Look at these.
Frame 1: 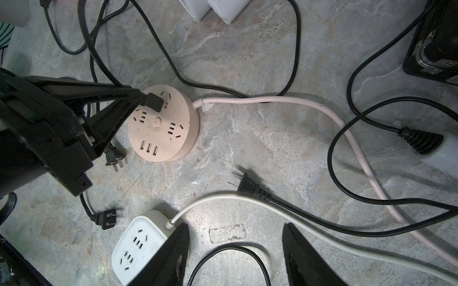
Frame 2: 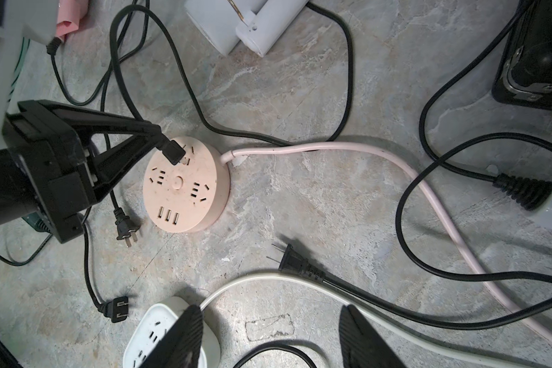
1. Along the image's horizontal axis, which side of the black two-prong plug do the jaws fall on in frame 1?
right
